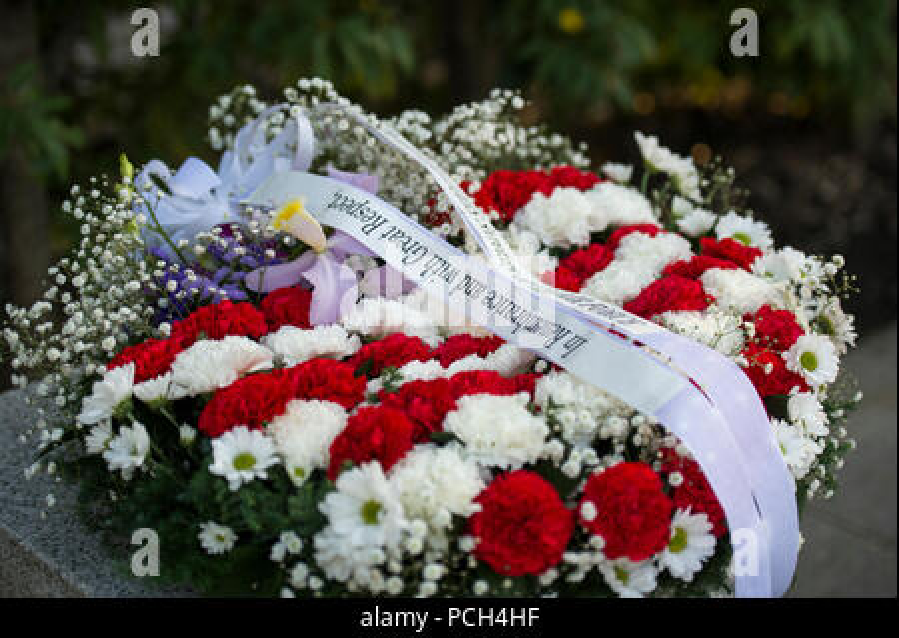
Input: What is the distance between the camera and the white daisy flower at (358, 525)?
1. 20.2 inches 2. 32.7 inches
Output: 2. 32.7 inches
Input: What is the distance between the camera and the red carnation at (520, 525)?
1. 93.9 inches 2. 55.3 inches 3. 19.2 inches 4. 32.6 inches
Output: 4. 32.6 inches
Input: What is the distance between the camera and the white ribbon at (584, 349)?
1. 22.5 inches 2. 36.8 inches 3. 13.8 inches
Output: 2. 36.8 inches
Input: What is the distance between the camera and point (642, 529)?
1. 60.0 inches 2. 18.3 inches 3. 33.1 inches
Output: 3. 33.1 inches
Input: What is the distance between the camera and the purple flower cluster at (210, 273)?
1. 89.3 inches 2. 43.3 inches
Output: 2. 43.3 inches
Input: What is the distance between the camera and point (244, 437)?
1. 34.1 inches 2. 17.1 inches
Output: 1. 34.1 inches
